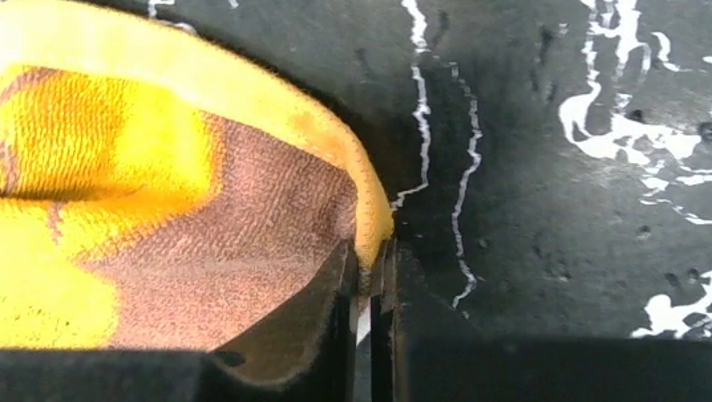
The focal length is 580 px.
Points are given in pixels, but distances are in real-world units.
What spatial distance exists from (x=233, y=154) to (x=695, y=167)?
0.110 m

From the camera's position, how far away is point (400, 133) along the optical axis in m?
0.138

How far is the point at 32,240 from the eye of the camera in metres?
0.157

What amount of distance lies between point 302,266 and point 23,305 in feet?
0.267

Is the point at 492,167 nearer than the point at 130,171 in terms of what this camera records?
Yes

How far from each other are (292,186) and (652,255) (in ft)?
0.297

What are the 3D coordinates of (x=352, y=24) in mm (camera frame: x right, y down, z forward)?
(-1, -40, 130)

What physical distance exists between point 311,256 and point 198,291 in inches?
1.27

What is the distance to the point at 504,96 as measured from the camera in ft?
0.423

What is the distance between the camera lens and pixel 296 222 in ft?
0.491

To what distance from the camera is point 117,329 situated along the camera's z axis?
164mm

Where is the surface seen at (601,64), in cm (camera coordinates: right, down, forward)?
(5.4, -3.0, 12.1)

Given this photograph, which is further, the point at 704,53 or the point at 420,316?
the point at 704,53

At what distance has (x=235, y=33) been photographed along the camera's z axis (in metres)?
0.138

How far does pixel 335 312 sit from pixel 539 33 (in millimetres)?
74

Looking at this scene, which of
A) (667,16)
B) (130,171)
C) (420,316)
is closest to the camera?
(420,316)

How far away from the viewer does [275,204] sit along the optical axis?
5.85 inches

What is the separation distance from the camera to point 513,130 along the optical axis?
0.432 ft

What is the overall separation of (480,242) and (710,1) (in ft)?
0.244

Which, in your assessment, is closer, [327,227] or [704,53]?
[704,53]

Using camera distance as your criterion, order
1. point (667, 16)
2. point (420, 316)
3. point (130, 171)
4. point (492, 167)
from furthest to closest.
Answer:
point (130, 171)
point (492, 167)
point (667, 16)
point (420, 316)

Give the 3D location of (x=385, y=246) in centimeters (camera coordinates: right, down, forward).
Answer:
(0.7, 1.1, 13.6)

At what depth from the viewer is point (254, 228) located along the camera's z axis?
0.152 meters
